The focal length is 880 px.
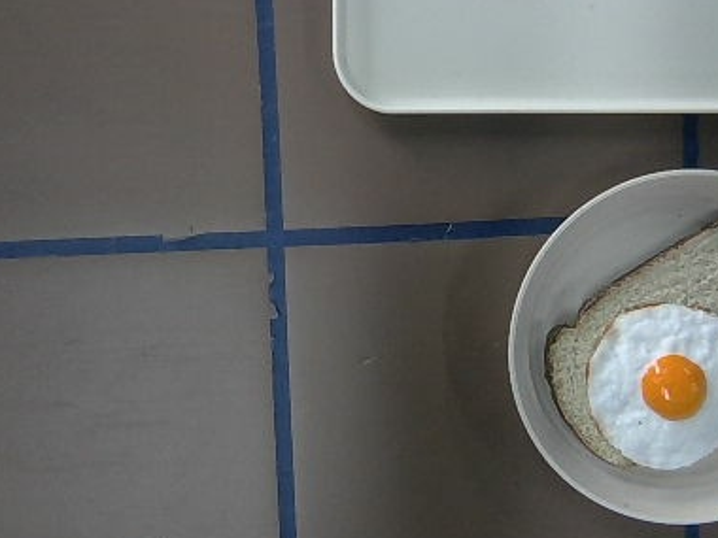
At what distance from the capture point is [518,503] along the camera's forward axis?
0.517 metres

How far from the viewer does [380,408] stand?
510 millimetres

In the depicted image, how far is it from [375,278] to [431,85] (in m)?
0.114

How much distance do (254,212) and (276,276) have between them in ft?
0.128

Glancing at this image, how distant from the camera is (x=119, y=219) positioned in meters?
0.499

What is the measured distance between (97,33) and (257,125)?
4.07 inches

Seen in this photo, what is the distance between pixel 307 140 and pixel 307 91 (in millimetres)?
28

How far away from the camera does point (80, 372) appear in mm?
507

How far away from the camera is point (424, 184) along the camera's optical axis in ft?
1.636

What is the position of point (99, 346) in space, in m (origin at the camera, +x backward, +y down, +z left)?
(-0.505, 0.045, 0.150)

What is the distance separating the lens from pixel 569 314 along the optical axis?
0.497 meters

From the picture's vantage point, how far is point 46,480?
1.681ft

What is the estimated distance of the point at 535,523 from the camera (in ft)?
1.700

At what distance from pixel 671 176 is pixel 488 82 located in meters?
0.112

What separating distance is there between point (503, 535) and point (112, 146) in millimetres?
320

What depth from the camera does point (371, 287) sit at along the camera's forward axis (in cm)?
50.4

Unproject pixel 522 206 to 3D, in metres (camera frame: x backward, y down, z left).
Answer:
(-0.500, -0.036, -0.093)

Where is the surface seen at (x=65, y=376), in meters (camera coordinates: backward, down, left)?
(-0.507, 0.062, 0.170)
